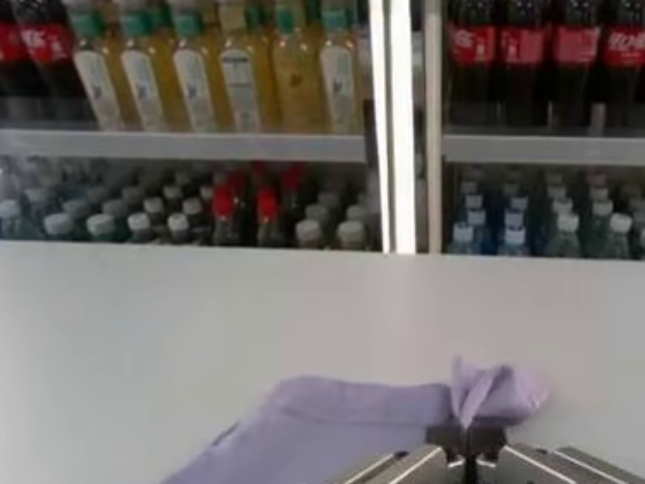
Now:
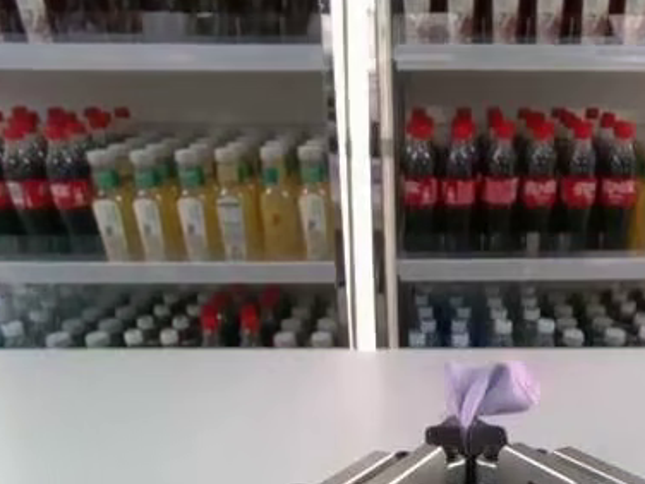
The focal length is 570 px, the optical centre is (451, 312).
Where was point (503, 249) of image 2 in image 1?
[572, 124]
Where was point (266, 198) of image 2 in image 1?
[281, 52]
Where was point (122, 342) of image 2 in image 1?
[126, 227]
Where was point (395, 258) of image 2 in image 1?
[439, 133]
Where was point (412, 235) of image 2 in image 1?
[461, 104]
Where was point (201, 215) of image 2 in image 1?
[203, 73]
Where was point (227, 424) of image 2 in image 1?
[160, 375]
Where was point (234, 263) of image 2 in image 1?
[246, 135]
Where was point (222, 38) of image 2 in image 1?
out of view
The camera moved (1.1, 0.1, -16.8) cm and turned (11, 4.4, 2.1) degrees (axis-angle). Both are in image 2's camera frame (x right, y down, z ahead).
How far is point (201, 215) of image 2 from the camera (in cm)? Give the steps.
In image 1: (203, 73)
Lens distortion: small
With the camera's turn undone = (203, 73) rotated by (-11, -4.4, -2.1) degrees = (159, 197)
Disparity in x = 159 - 201 = -42 px
Pixels from centre = 159 - 451 = -292 px
Depth = (focal length × move right - pixels from centre × move ahead) / disparity = (570 × 1.1 - (-292) × (-16.8)) / (-42) = (627 - 4905.6) / (-42) = -4278.6 / (-42) = 101.9 cm
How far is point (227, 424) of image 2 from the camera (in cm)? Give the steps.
In image 1: (160, 375)
Lens distortion: small
With the camera's turn undone = (160, 375) rotated by (-11, -4.4, -2.1) degrees = (93, 508)
Disparity in x = 93 - 227 = -134 px
Pixels from centre = 93 - 451 = -358 px
Depth = (focal length × move right - pixels from centre × move ahead) / disparity = (570 × 1.1 - (-358) × (-16.8)) / (-134) = (627 - 6014.4) / (-134) = -5387.4 / (-134) = 40.2 cm
